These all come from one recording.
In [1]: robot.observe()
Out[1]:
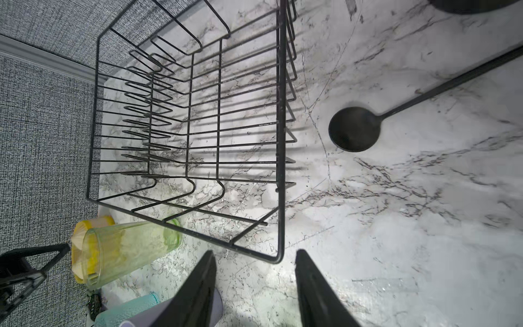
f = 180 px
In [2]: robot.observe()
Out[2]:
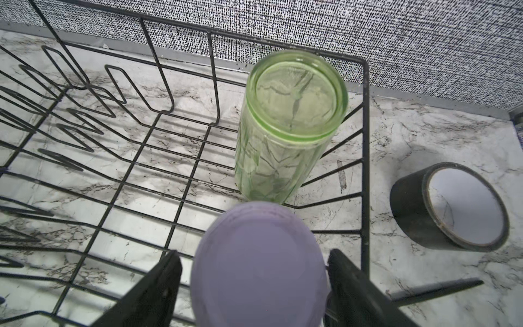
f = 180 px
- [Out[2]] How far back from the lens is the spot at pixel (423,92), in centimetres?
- It's about 34.3 cm away.
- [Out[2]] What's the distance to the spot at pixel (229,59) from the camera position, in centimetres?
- About 36.0 cm.
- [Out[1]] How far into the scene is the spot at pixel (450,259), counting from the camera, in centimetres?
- Close to 16.5 cm.
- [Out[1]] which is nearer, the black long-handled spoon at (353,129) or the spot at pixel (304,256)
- The spot at pixel (304,256), I think.
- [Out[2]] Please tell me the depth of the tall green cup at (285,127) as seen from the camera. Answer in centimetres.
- Close to 9.6 cm.
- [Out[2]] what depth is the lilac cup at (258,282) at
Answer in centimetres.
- Its depth is about 7.7 cm.
